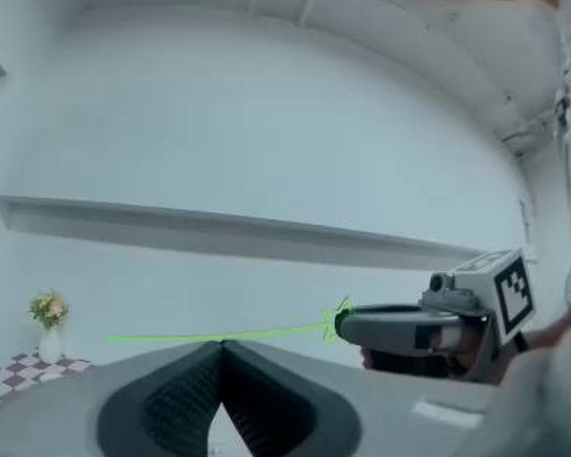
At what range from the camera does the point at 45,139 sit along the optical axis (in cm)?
58.1

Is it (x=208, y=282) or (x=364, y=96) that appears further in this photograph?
(x=364, y=96)

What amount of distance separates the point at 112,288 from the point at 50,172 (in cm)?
61.5

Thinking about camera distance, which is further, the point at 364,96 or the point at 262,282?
the point at 364,96

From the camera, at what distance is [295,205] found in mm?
931

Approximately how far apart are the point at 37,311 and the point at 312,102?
5.286 feet

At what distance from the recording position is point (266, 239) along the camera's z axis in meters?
1.036

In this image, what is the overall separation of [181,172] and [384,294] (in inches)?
48.65

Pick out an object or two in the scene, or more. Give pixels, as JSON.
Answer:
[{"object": "stick", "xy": [222, 337]}]

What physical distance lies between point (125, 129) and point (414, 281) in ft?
5.896

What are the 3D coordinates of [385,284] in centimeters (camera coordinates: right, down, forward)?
(58.8, 31.1, 124.3)

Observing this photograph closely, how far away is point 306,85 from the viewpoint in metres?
1.110

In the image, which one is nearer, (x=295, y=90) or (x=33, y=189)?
(x=33, y=189)

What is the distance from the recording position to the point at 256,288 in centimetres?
97.1

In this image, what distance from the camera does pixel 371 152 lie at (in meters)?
1.152

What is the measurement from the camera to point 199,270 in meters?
0.894

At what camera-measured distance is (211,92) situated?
35.80 inches

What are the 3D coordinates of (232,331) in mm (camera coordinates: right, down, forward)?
(-220, 467, 890)
